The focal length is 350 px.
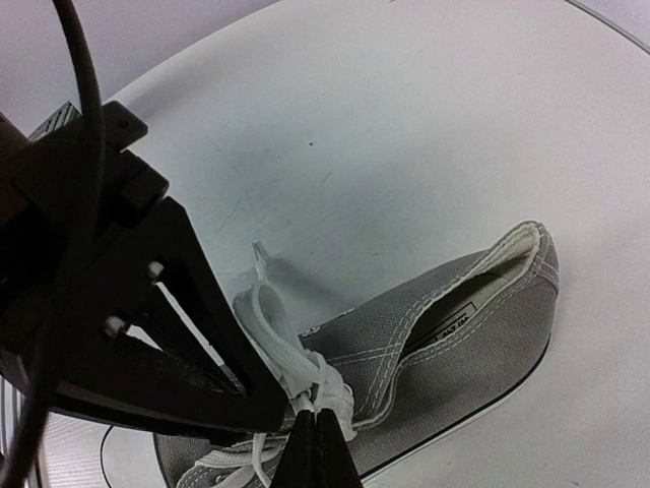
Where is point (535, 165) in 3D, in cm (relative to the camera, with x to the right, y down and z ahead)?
(14.6, -5.3, 19.9)

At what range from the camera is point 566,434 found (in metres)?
0.126

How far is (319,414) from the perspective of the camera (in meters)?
0.087

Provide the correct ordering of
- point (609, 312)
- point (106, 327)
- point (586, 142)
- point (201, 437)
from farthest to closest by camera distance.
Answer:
1. point (586, 142)
2. point (609, 312)
3. point (201, 437)
4. point (106, 327)

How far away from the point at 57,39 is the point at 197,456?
58.6 centimetres

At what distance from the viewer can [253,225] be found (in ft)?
0.795

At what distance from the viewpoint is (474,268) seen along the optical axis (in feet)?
0.389

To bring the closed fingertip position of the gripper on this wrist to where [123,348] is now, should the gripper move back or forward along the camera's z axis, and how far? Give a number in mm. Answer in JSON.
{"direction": "back", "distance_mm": 17}

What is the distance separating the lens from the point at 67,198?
63 millimetres

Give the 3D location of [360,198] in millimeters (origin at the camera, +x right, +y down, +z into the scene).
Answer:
(28, -30, 227)

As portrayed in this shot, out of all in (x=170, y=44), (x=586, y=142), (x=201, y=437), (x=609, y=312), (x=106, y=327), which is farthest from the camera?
(x=170, y=44)

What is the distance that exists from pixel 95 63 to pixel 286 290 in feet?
1.671

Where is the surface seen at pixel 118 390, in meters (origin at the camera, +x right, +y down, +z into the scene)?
(-0.046, 0.034, 0.068)

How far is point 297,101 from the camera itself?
297 millimetres

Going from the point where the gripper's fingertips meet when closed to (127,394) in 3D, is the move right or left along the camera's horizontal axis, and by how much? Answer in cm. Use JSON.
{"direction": "left", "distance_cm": 4.7}

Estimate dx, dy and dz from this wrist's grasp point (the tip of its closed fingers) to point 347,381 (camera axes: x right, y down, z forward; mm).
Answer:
(9, -1, 28)

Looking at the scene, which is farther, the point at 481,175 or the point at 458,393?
the point at 481,175

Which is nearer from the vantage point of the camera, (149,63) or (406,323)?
(406,323)

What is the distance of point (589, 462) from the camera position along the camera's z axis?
0.114 metres

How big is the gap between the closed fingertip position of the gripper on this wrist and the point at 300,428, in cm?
1.6

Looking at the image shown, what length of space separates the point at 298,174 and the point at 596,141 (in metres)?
0.227

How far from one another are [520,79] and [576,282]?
0.179m

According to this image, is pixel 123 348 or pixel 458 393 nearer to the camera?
pixel 123 348

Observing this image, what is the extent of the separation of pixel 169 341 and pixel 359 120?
0.213 meters

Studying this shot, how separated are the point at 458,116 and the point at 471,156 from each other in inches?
1.62

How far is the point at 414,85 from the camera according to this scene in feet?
0.868

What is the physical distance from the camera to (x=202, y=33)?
459mm
